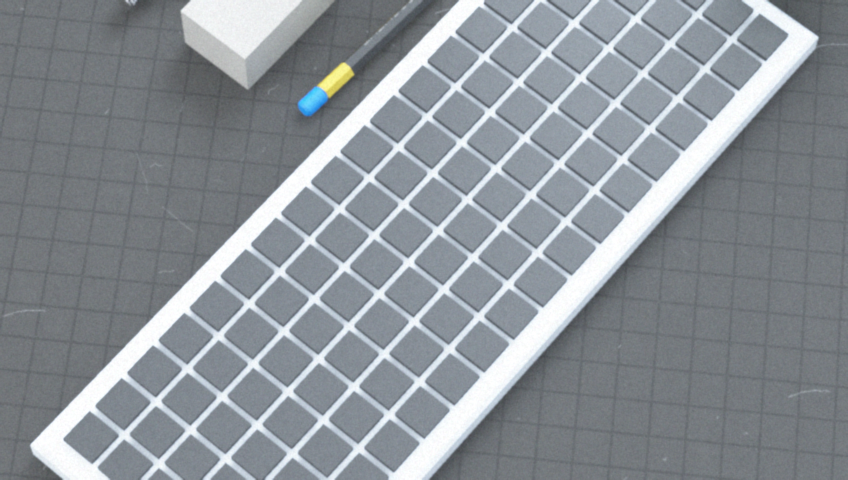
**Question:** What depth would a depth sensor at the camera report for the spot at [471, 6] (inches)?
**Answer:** 49 in

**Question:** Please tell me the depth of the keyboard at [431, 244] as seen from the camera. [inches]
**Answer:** 47 in

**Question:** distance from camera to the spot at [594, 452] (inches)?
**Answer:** 46 in

